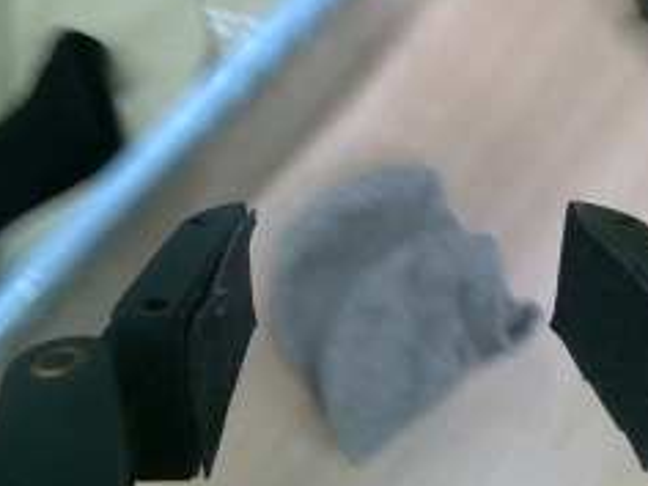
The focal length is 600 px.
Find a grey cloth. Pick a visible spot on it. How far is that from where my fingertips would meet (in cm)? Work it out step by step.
Where the fingertips would meet: pixel (399, 248), depth ≈ 11.4 cm
Grey cloth: pixel (391, 297), depth ≈ 19.2 cm
Forward = object depth − fingertip depth = 19.2 − 11.4 = 7.8 cm
Right of the fingertips ≈ 0.4 cm
Down from the fingertips ≈ 2.1 cm
Total distance = √(forward² + right² + down²) = √(7.8² + 0.4² + 2.1²) = 8.1 cm
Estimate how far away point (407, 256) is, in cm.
18.9
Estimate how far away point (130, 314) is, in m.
0.069
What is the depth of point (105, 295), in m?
0.196
